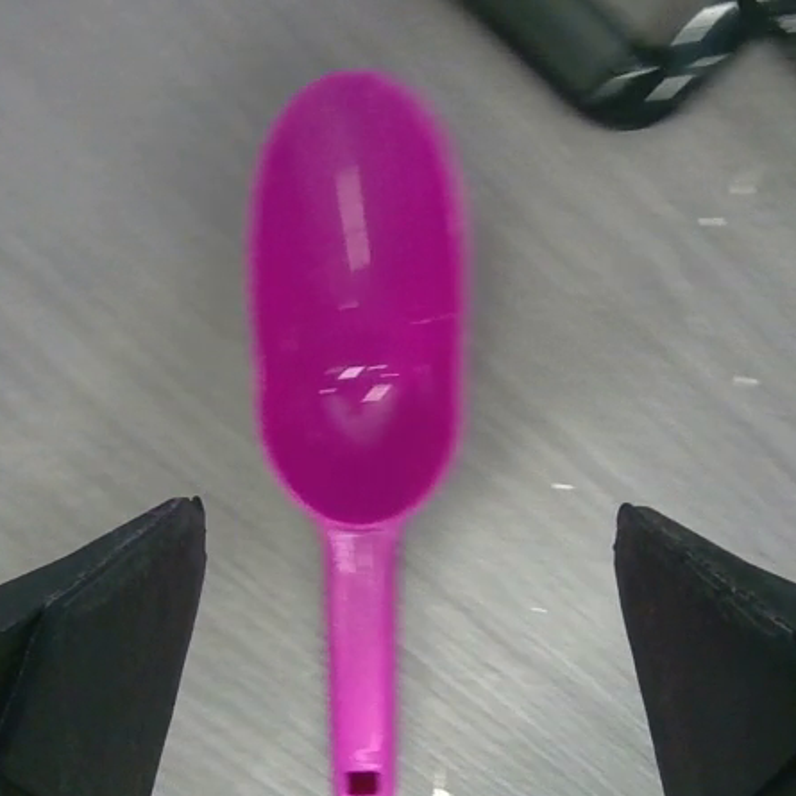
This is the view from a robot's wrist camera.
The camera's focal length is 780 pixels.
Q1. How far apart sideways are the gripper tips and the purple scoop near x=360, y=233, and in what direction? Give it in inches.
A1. From here, 0.5 in to the left.

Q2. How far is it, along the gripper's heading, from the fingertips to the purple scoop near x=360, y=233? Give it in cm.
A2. Still 8.6 cm.

